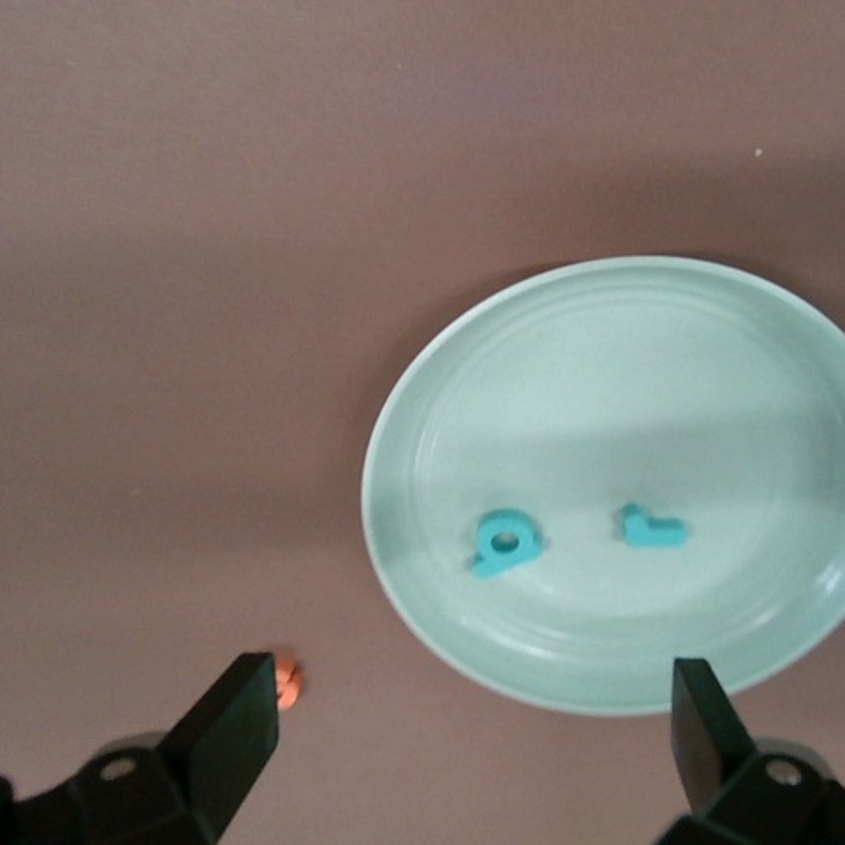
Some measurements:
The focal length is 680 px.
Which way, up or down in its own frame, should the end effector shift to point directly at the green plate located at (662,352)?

up

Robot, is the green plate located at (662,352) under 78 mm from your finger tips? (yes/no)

no

